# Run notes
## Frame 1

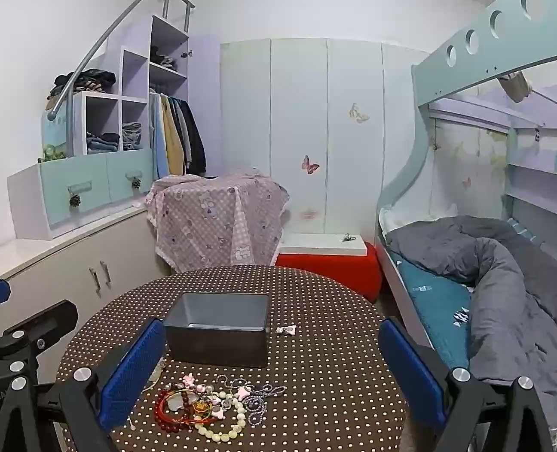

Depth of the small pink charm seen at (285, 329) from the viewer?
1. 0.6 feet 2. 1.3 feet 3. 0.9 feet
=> 2. 1.3 feet
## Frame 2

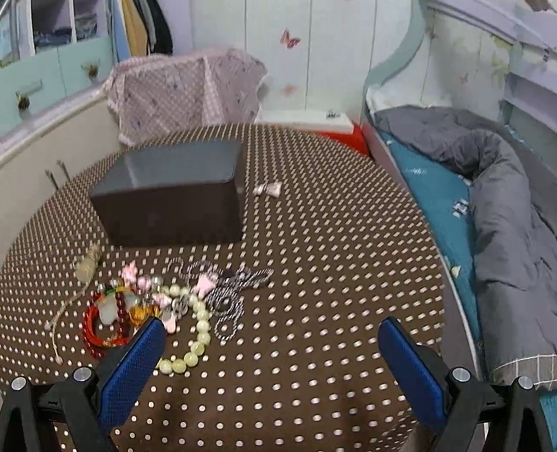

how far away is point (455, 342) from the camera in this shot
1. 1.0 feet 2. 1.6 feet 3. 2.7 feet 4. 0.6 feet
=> 2. 1.6 feet
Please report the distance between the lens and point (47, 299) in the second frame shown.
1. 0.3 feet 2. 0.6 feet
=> 2. 0.6 feet
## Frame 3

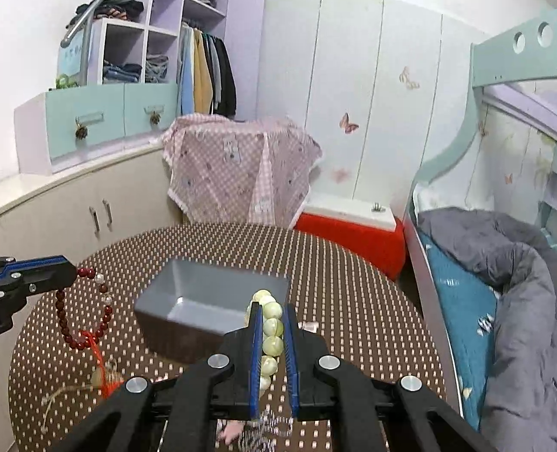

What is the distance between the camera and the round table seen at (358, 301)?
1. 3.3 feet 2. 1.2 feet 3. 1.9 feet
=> 2. 1.2 feet
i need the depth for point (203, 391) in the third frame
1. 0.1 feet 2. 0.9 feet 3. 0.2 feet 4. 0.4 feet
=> 3. 0.2 feet
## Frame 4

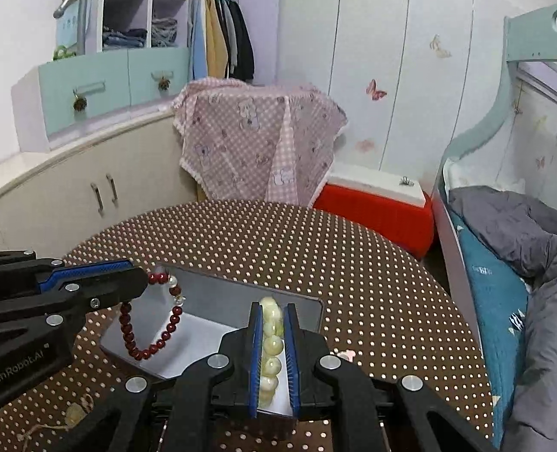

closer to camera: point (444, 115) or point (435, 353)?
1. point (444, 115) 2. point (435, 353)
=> 2. point (435, 353)
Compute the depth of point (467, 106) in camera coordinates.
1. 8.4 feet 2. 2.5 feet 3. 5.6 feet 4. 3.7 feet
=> 4. 3.7 feet
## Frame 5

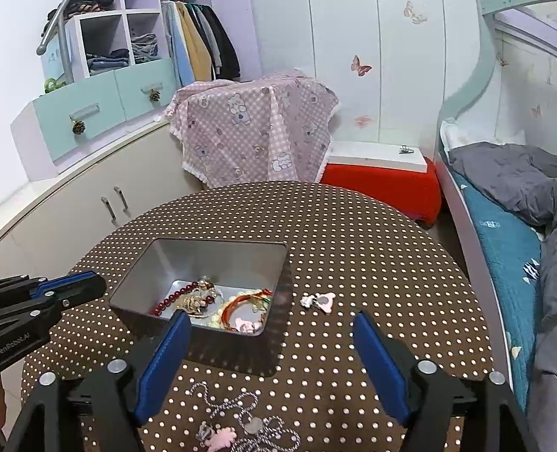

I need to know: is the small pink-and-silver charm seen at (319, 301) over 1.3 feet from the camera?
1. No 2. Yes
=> 1. No
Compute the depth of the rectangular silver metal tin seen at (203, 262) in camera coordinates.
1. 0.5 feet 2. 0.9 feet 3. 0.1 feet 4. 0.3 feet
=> 2. 0.9 feet
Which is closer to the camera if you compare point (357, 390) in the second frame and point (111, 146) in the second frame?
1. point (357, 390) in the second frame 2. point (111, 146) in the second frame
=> 1. point (357, 390) in the second frame
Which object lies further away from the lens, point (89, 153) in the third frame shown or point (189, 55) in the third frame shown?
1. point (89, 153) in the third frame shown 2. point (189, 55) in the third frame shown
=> 2. point (189, 55) in the third frame shown
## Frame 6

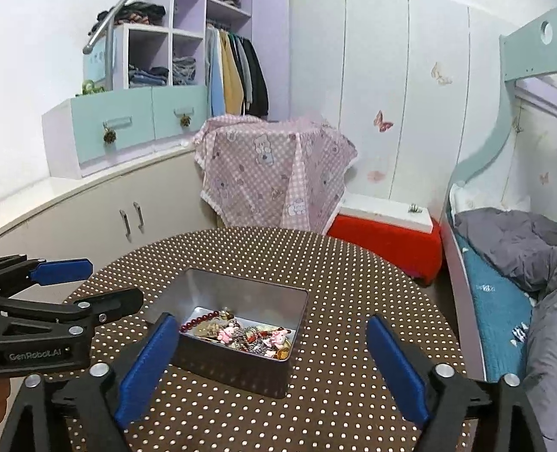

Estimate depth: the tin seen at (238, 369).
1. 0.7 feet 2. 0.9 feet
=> 1. 0.7 feet
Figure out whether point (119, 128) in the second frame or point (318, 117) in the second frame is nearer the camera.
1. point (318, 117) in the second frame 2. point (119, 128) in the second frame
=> 2. point (119, 128) in the second frame
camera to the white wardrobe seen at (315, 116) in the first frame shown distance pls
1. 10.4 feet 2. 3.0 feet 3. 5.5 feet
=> 3. 5.5 feet
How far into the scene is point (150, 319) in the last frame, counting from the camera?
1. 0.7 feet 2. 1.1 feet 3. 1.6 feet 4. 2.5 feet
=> 1. 0.7 feet
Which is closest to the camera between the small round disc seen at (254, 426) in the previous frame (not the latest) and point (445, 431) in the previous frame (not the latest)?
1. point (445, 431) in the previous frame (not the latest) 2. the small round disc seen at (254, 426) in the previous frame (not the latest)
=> 1. point (445, 431) in the previous frame (not the latest)
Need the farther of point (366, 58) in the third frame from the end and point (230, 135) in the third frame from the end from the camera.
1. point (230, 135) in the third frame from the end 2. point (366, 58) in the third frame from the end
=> 2. point (366, 58) in the third frame from the end
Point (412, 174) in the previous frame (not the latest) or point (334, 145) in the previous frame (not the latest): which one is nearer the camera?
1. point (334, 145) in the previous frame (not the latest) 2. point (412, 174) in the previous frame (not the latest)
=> 2. point (412, 174) in the previous frame (not the latest)
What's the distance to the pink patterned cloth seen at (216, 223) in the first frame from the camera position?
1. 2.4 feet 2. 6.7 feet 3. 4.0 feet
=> 3. 4.0 feet
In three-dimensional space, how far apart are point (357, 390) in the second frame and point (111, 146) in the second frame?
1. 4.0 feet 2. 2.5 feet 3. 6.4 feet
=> 1. 4.0 feet
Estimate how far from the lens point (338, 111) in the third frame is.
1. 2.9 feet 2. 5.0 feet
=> 2. 5.0 feet
